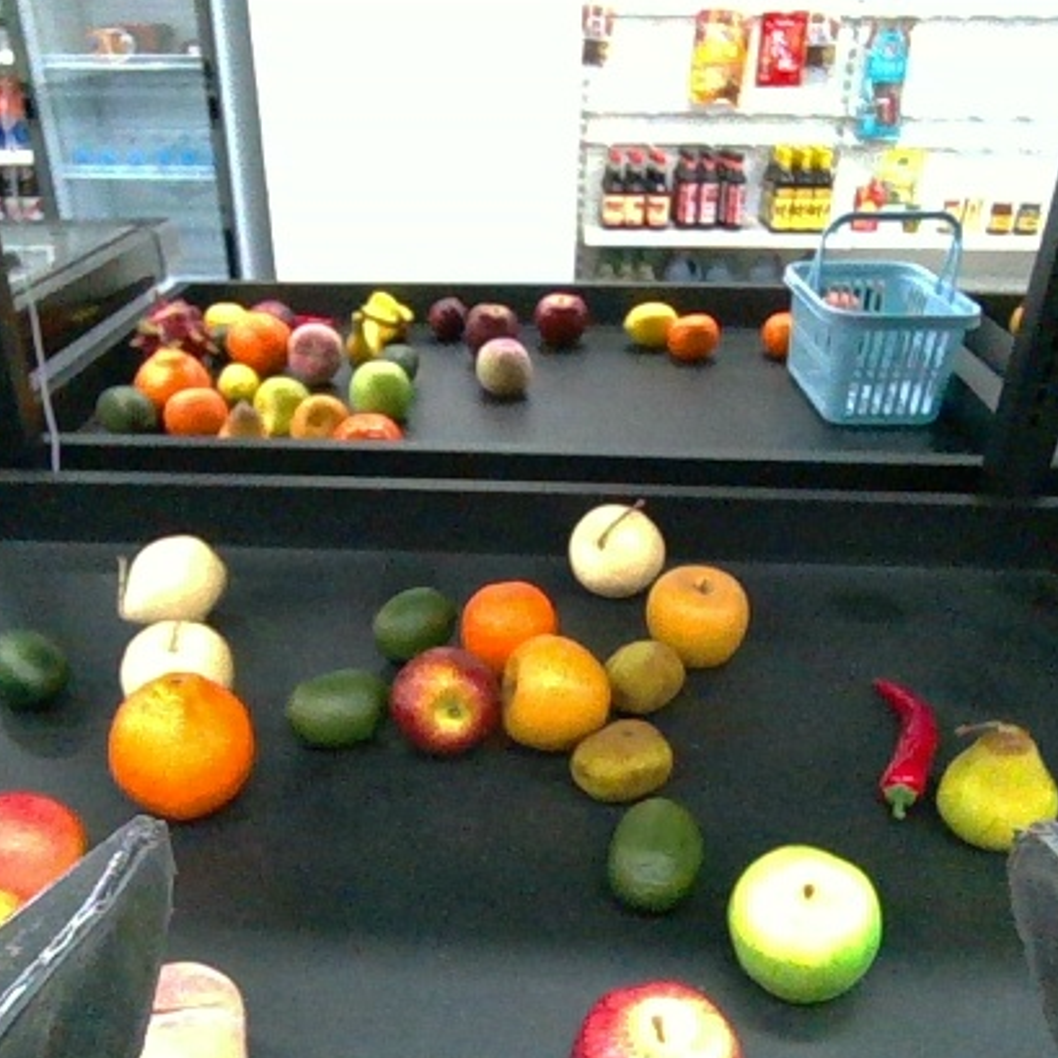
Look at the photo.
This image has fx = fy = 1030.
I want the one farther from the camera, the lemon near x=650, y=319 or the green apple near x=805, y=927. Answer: The lemon
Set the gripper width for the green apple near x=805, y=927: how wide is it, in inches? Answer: Roughly 3.2 inches
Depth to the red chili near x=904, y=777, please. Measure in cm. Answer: Roughly 72.6 centimeters
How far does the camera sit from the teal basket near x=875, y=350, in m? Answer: Roughly 1.394 meters
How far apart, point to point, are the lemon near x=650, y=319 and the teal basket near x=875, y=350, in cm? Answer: Roughly 46.1 centimeters
